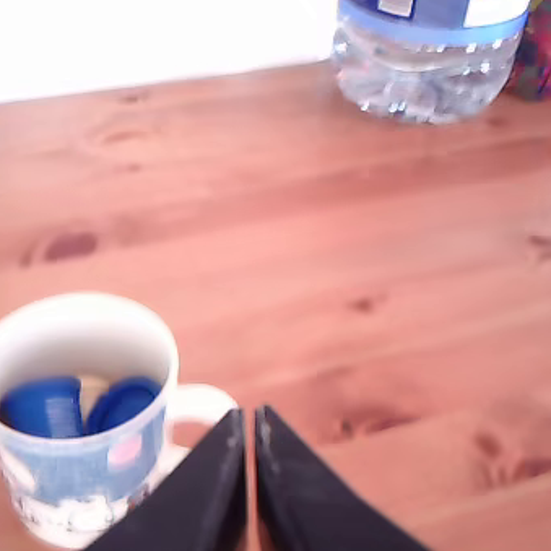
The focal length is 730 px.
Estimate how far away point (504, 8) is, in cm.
56.1
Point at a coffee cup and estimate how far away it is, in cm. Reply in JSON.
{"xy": [78, 425], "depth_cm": 30.4}
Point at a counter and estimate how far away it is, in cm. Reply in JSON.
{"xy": [390, 311], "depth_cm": 44.2}
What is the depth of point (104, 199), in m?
0.529
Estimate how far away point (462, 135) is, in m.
0.612
